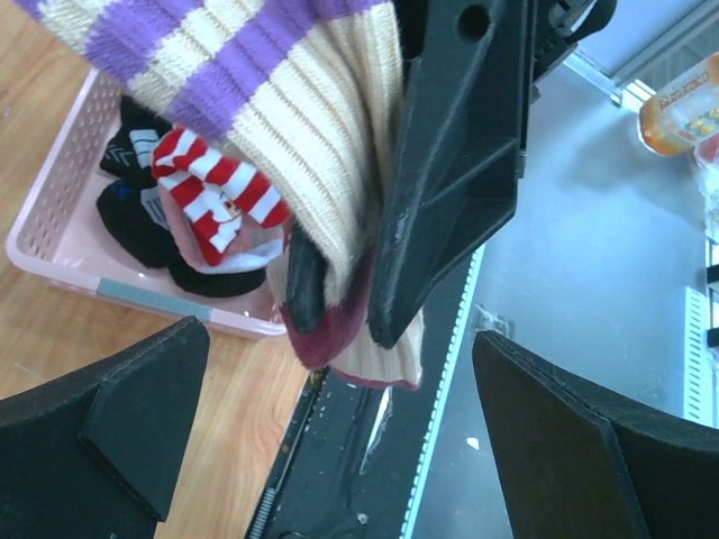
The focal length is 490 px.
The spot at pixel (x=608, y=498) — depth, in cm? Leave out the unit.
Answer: 7.4
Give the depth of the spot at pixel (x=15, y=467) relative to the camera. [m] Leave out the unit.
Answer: 0.061
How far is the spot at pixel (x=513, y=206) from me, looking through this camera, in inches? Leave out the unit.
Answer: 6.4
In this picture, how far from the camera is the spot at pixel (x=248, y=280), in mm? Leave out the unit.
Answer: 433
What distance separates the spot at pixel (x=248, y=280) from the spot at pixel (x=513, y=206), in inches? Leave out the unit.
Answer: 12.2
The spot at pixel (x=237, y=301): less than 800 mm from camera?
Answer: Yes
